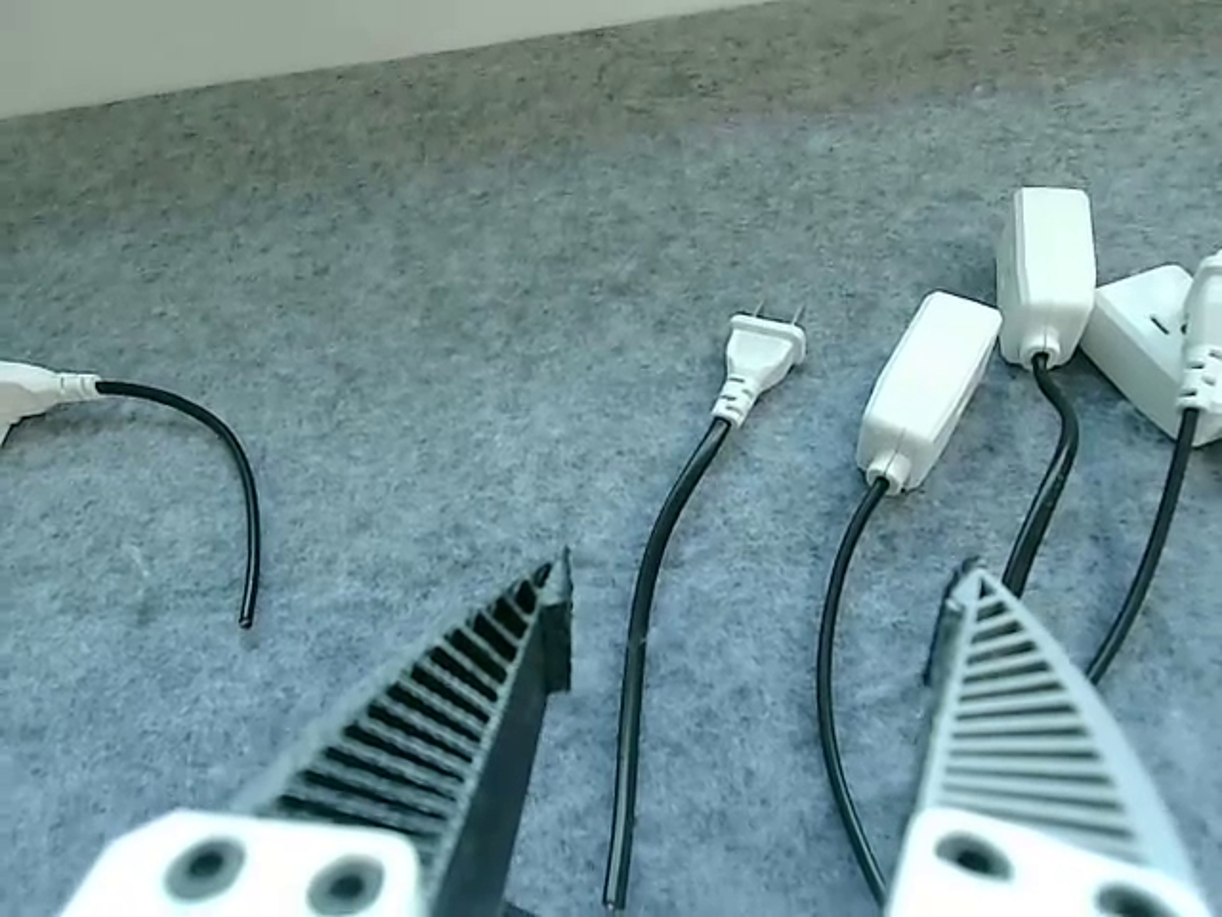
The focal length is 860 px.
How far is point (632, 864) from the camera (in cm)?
18.5
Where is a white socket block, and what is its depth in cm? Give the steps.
Pixel: (1135, 329)
Endpoints: (1081, 343), (1182, 353)
Size in pixels = sqrt((1182 - 1081)^2 + (353 - 343)^2) = 101 px
True size ≈ 2.6 cm
Distance from the camera = focal length * true size / size in pixels = 860 * 2.6 / 101 = 22.1 cm
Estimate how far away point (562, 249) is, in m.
0.310
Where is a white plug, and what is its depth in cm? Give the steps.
Pixel: (927, 383)
Endpoints: (876, 479), (971, 300)
Size in pixels = sqrt((971 - 876)^2 + (479 - 300)^2) = 203 px
True size ≈ 5.5 cm
Distance from the camera = focal length * true size / size in pixels = 860 * 5.5 / 203 = 23.3 cm
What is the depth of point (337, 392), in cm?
28.3
